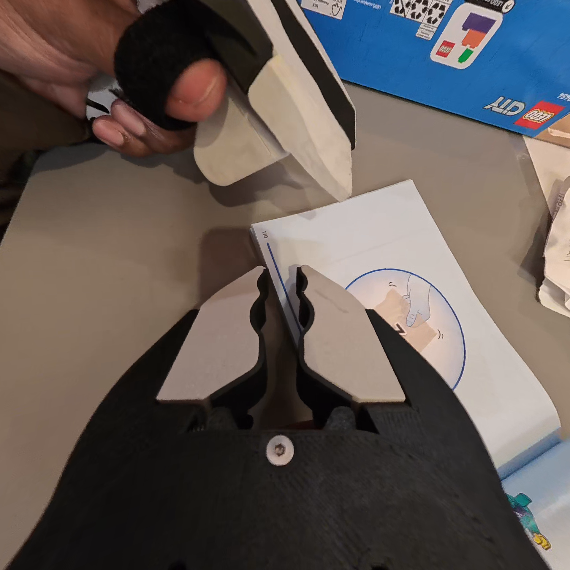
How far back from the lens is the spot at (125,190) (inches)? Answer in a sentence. From the viewpoint of this photo, the spot at (125,190) is 6.2 in away.
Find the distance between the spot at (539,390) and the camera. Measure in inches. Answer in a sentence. As far as I can tell, the spot at (539,390) is 5.9 in from the camera.
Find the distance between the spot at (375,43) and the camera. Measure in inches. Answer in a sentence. Along the camera's viewing axis, the spot at (375,43) is 6.6 in out.
